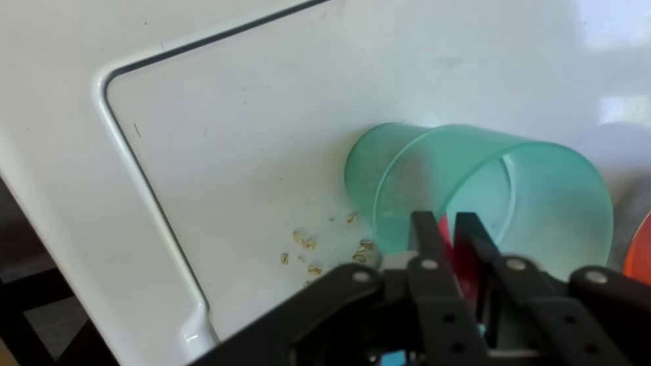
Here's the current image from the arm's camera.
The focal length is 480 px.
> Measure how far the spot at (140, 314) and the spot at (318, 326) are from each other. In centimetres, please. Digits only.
30.5
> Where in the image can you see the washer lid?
(299, 104)
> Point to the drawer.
Not visible
